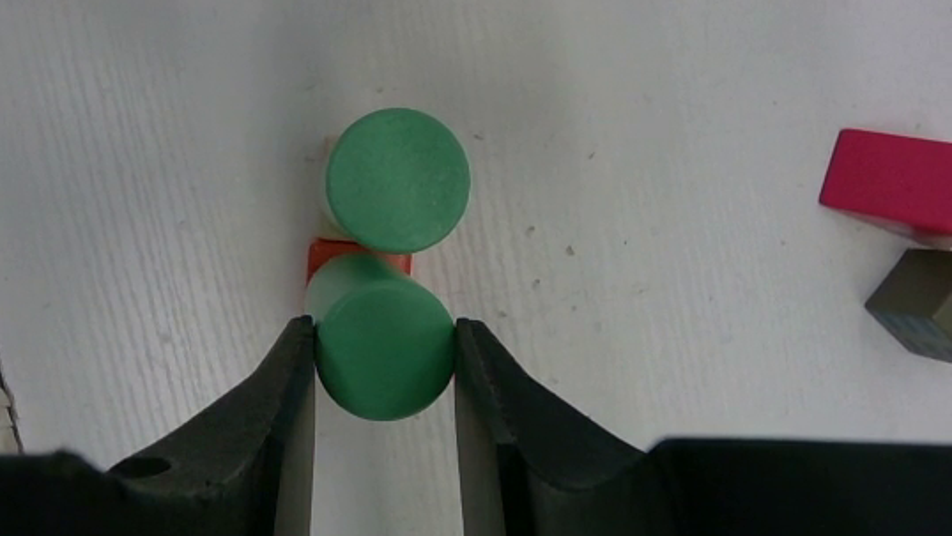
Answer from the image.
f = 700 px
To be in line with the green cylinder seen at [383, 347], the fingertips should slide 2 mm left.
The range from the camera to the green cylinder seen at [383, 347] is 139 mm.
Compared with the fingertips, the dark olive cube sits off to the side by 177 mm right.
